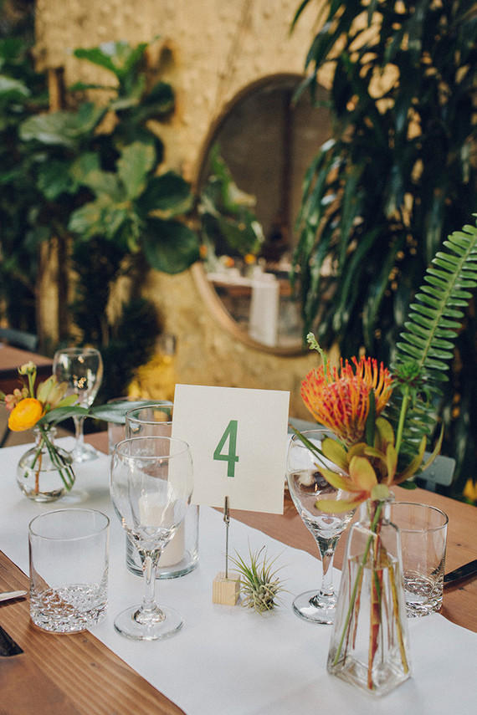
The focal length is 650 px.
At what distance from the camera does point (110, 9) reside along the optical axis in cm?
439

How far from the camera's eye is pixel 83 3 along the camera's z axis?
4.66 metres

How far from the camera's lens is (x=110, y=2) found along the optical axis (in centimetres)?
438

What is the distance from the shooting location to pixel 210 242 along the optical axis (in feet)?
12.7

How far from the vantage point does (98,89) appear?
4461 mm

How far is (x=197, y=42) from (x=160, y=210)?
3.23 ft

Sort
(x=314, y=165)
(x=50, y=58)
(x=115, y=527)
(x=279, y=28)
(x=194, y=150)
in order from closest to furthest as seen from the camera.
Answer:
1. (x=115, y=527)
2. (x=314, y=165)
3. (x=279, y=28)
4. (x=194, y=150)
5. (x=50, y=58)

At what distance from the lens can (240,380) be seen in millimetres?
3736

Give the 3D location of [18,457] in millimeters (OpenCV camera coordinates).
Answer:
(-455, 208, 1352)

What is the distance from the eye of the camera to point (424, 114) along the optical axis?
213 cm

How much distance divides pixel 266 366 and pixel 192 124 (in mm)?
1525

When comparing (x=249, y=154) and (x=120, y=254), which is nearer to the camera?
(x=249, y=154)

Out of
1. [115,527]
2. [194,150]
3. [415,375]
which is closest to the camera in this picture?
[415,375]

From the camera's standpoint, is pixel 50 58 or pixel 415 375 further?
pixel 50 58

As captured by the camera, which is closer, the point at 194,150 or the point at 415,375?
the point at 415,375

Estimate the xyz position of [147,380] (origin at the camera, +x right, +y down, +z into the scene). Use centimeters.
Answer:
(-60, 15, 429)

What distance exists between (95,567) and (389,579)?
0.33 m

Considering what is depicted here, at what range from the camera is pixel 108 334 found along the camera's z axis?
444 centimetres

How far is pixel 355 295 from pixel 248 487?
4.45ft

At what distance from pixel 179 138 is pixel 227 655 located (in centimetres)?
369

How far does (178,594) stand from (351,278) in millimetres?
1484

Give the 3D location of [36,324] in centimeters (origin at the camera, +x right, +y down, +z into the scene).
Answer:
(-179, -30, 577)

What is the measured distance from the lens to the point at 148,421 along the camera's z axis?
1083 millimetres
